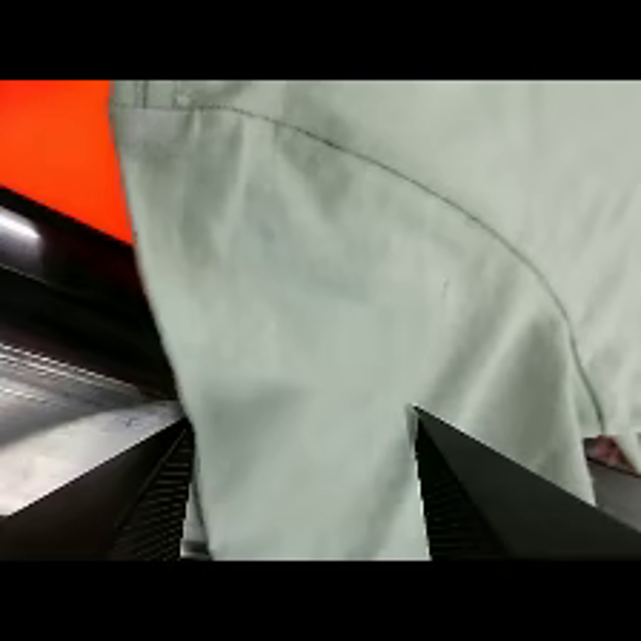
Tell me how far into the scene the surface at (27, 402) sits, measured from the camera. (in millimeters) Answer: 149 mm
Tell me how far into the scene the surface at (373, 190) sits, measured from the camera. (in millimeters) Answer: 174 mm
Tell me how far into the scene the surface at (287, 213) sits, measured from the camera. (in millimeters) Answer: 163 mm
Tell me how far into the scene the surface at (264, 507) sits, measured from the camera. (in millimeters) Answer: 193 mm
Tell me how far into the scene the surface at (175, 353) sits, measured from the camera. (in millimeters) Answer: 158 mm
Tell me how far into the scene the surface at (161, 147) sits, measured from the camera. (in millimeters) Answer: 138 mm
